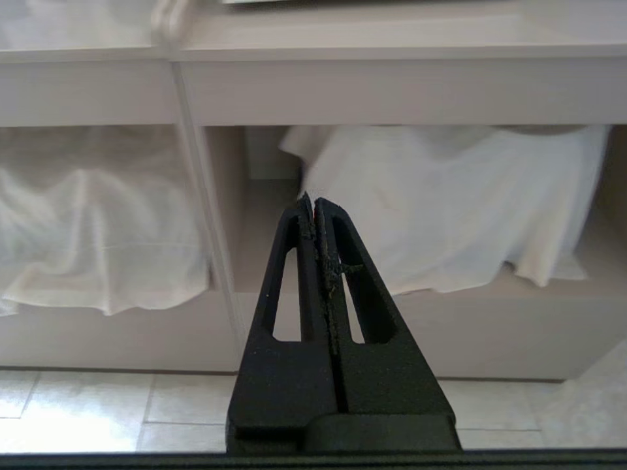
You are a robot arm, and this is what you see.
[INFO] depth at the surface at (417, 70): 480 mm.
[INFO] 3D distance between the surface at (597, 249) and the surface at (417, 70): 680 mm.
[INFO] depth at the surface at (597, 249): 924 mm.
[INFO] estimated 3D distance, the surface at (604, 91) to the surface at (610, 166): 559 mm.
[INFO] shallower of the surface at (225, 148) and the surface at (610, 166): The surface at (225, 148).
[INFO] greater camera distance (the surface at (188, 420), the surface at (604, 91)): The surface at (188, 420).
